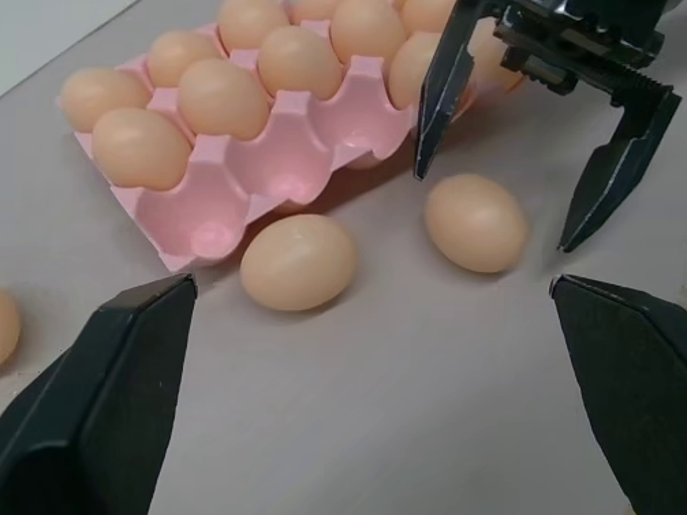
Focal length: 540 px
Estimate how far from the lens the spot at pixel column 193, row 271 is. That's 24.0 centimeters.
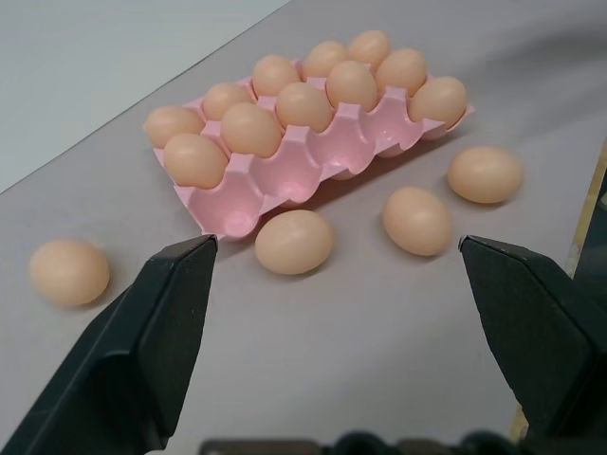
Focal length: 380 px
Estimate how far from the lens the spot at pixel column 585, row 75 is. That's 34.3 centimeters.
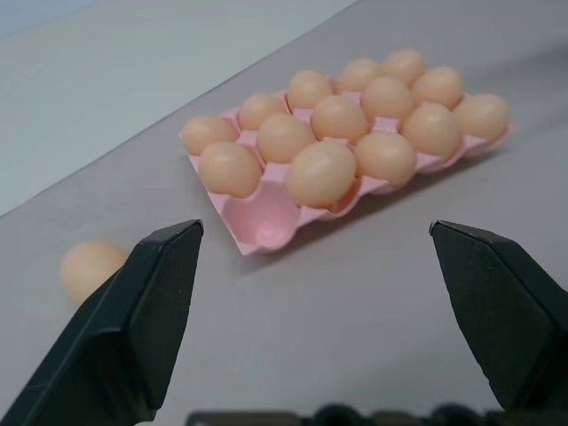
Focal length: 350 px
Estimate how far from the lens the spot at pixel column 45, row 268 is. That's 23.0 centimeters.
